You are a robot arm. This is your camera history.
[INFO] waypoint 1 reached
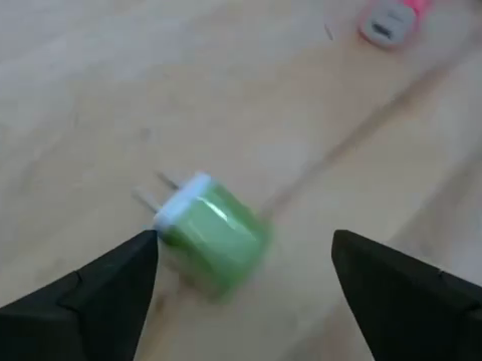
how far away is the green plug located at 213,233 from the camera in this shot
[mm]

107

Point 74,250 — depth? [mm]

119

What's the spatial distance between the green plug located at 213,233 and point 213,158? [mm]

46

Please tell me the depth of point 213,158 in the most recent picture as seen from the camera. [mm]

144

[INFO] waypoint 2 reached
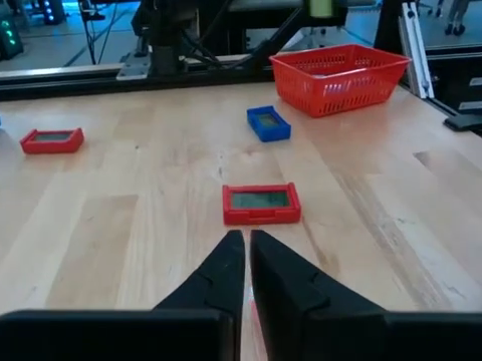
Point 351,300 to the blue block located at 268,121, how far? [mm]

345

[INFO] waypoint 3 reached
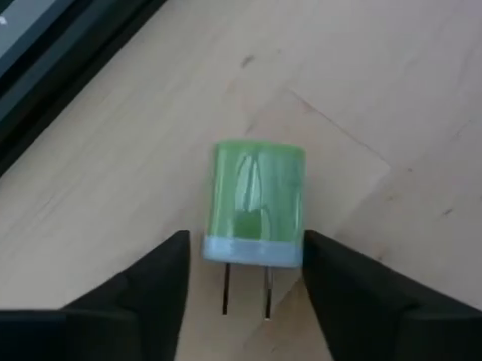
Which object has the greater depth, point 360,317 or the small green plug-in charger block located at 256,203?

small green plug-in charger block located at 256,203

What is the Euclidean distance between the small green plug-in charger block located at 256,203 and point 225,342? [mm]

51

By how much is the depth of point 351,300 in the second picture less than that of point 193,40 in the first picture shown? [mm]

110

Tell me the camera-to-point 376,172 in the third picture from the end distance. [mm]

154

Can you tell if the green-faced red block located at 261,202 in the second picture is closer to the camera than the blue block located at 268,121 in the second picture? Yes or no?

yes

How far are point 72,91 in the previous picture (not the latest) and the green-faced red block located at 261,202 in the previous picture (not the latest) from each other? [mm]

410

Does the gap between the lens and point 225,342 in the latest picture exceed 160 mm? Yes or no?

no

